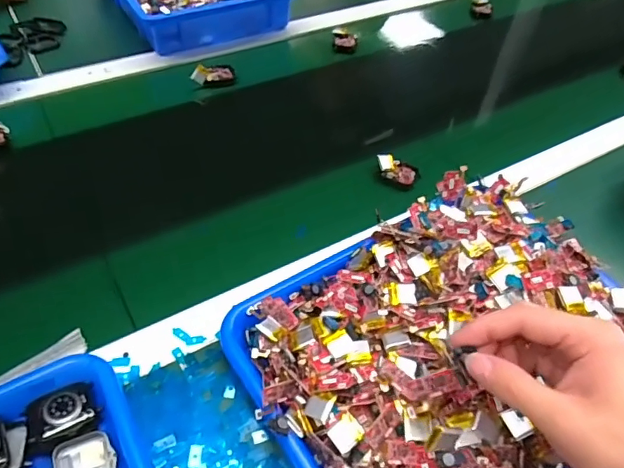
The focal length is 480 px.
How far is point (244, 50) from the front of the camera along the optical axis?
0.750m

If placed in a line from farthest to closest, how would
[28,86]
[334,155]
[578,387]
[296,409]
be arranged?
[334,155]
[28,86]
[296,409]
[578,387]

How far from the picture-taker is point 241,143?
4.263ft

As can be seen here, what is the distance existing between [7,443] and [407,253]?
0.326 m

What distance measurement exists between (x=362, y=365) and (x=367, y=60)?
108.9 centimetres

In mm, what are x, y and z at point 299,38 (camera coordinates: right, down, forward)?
(-21, -310, 763)

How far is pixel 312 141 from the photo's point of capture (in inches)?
55.44

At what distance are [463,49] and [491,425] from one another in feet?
3.564

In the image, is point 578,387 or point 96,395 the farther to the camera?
point 96,395

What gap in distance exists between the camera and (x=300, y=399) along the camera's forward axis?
0.350 m

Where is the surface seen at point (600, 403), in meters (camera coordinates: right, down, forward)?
(0.147, 0.086, 0.246)

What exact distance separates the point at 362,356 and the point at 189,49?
54.2 centimetres

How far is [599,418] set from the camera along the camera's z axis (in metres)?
0.238

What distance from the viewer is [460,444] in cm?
31.3

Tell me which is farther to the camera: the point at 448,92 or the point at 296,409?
the point at 448,92

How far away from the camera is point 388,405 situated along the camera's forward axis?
12.40 inches

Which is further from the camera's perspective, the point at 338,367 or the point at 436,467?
the point at 338,367

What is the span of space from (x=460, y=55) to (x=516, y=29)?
0.466 feet

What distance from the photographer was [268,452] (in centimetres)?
35.8

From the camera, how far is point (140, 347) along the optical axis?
40.4 cm

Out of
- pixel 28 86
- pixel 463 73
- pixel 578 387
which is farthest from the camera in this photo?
pixel 463 73

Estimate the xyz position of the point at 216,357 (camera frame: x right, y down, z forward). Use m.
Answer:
(-0.079, 0.104, 0.403)
